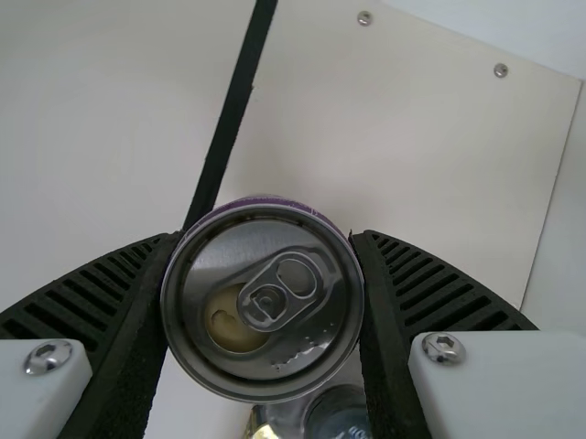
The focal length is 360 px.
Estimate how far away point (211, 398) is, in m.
0.304
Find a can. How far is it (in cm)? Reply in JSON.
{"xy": [263, 285], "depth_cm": 9.5}
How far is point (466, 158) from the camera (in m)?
0.335
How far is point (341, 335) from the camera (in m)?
0.097
